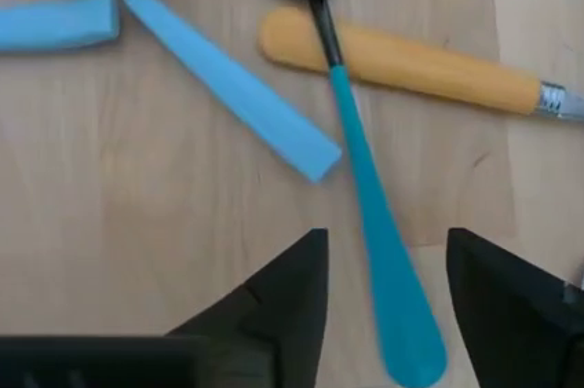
The light-blue plastic-handled spoon at 70,22 — how much sideways and how much up or down to line up? The move is 9.8 centimetres left and 5.0 centimetres up.
Current distance from fingertips to the orange handle at 394,62? About 6.6 centimetres straight-line.
What distance along the pointing axis separates the jaws from the blue handle at 284,130? Approximately 4.2 centimetres.
From the hand camera, give the blue handle at 284,130's vertical offset from the gripper centerline. Around 1.7 centimetres up, I think.
How far does the arm still need to advance before the fingertips are even with the light-blue plastic-handled spoon at 70,22? 5.2 centimetres more.
Which way should the end effector shift to line up with the blue handle at 284,130, left or right? Hmm, left.
